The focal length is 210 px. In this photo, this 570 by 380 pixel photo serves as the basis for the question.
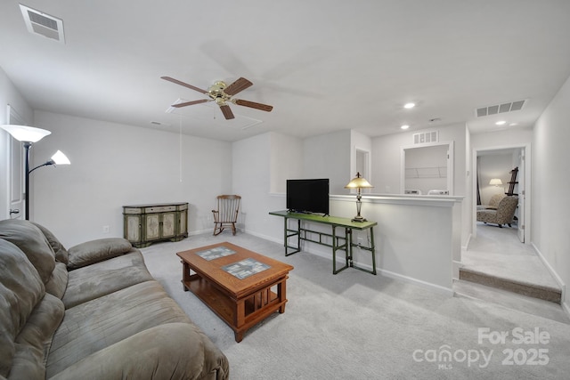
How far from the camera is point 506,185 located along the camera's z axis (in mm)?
7574

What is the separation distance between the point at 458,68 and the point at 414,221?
5.85 feet

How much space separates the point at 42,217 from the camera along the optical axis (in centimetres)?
361

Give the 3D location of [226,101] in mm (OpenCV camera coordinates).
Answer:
(-694, -1059, 2508)

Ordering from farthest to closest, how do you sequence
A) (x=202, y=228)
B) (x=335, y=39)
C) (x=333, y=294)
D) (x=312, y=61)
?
1. (x=202, y=228)
2. (x=333, y=294)
3. (x=312, y=61)
4. (x=335, y=39)

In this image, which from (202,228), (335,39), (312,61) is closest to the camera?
(335,39)

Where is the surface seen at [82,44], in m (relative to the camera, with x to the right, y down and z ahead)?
(-1.80, -1.29, 1.88)

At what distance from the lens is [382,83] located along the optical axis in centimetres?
256

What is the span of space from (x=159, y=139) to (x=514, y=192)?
10417mm

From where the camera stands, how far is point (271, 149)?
4.91m

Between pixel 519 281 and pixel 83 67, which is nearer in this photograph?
pixel 83 67

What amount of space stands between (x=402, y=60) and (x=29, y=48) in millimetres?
3496

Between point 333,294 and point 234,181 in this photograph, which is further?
point 234,181

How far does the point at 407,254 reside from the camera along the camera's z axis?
2826 millimetres

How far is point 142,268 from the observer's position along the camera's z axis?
2121mm

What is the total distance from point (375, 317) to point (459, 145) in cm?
385

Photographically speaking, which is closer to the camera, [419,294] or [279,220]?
[419,294]

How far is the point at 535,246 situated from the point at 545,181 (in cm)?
141

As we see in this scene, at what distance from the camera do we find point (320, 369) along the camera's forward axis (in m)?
1.49

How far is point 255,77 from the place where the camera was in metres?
2.42

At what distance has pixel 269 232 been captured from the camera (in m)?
4.93

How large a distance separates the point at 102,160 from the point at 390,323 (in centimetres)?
539

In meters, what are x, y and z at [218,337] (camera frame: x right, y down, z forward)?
(-0.57, 1.26, 1.80)
